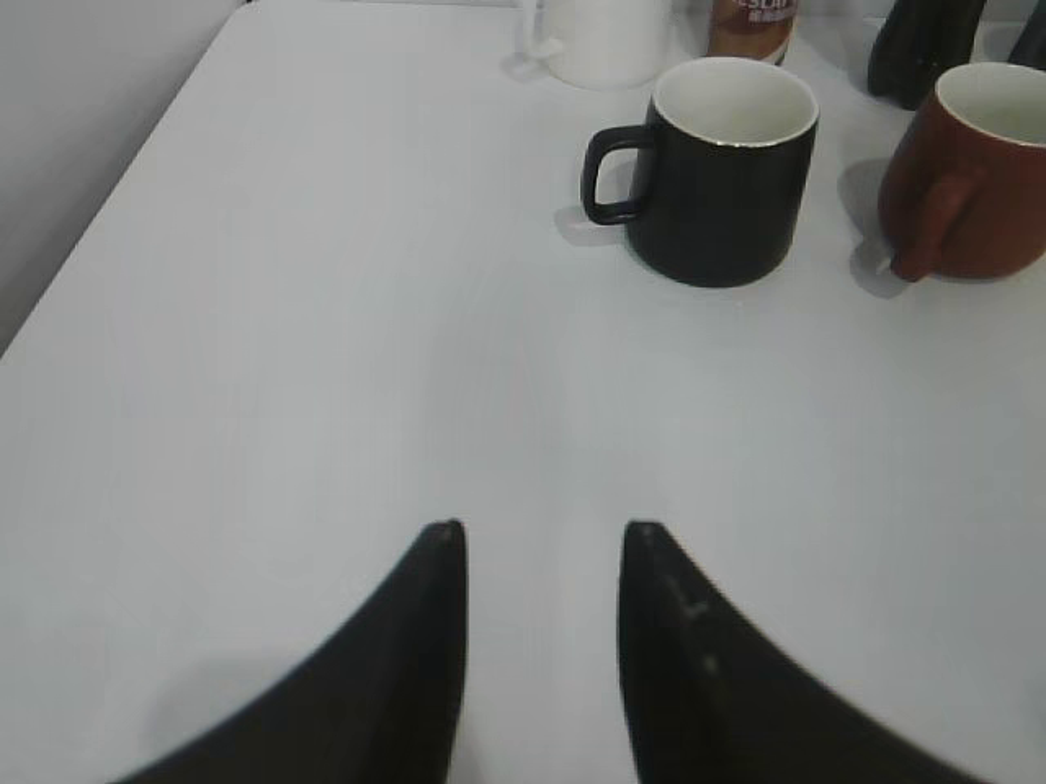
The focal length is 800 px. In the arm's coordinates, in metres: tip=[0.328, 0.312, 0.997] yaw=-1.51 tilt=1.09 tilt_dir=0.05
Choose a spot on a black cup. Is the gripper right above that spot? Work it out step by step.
Black cup: at (723, 169)
Going straight down, the gripper lands: below the picture
Error right in the picture ≈ 0.090 m
Error up in the picture ≈ 0.266 m
Picture right, in the arm's axes = (cos(yaw), sin(yaw)) = (cos(-1.51), sin(-1.51)) = (0.061, -0.998)
Picture up, in the arm's axes = (-sin(yaw), cos(yaw)) = (0.998, 0.061)
Move = error right × picture right + error up × picture up = 0.090 × (0.061, -0.998) + 0.266 × (0.998, 0.061) = (0.271, -0.074) m
New position = tip + move = (0.328, 0.312) + (0.271, -0.074) = (0.599, 0.238) m
Distance to move = √(0.271² + (-0.074)²) = 0.281 m
Lined up (within 0.02 m)? 0.281 ≥ 0.02, so no
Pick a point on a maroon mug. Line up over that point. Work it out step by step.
Maroon mug: at (976, 169)
Going straight down, the gripper lands: below the picture
Error right in the picture ≈ 0.210 m
Error up in the picture ≈ 0.270 m
Picture right, in the arm's axes = (cos(yaw), sin(yaw)) = (cos(-1.51), sin(-1.51)) = (0.061, -0.998)
Picture up, in the arm's axes = (-sin(yaw), cos(yaw)) = (0.998, 0.061)
Move = error right × picture right + error up × picture up = 0.210 × (0.061, -0.998) + 0.270 × (0.998, 0.061) = (0.282, -0.193) m
New position = tip + move = (0.328, 0.312) + (0.282, -0.193) = (0.610, 0.119) m
Distance to move = √(0.282² + (-0.193)²) = 0.342 m
Lined up before the move (within 0.02 m)? 0.342 ≥ 0.02, so no
